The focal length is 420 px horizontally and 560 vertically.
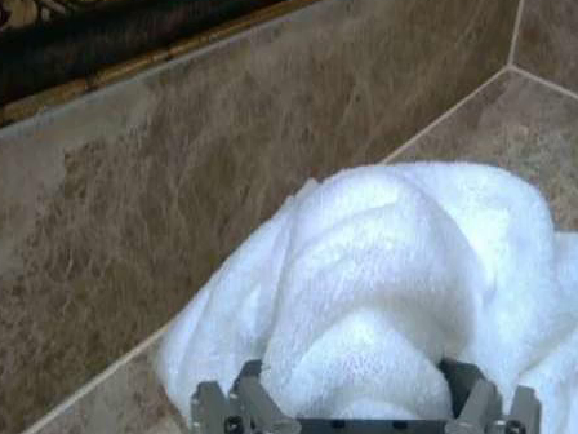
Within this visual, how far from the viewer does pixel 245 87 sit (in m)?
0.284

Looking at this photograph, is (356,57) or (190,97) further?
(356,57)

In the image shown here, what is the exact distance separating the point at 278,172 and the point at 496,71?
25.8cm

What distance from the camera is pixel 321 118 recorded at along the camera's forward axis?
1.121ft

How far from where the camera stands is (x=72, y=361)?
26.4 centimetres

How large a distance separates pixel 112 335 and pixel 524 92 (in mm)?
396

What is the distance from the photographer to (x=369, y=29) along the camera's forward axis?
0.340 metres

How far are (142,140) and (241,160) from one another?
2.83 inches

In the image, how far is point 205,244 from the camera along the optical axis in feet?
0.941

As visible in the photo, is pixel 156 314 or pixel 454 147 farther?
pixel 454 147

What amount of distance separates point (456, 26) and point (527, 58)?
0.315 ft

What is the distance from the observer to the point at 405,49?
1.196 ft

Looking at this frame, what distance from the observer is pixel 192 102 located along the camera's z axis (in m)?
0.260

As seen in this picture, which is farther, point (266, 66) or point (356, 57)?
point (356, 57)

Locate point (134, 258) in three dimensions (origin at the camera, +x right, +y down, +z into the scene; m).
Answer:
(-0.091, 0.019, 0.263)

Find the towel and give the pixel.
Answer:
(410,268)

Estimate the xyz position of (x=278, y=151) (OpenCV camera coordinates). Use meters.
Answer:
(-0.007, -0.037, 0.317)

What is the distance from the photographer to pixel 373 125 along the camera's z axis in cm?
37.3
